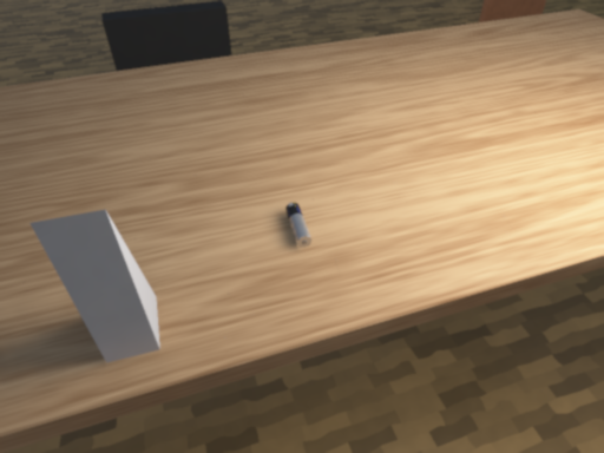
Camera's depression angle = 42 degrees
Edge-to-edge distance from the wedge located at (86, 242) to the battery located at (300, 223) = 17 cm
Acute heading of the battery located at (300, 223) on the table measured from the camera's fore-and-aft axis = 13 degrees
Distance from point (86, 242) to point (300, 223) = 26 cm
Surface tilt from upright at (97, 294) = 0 degrees
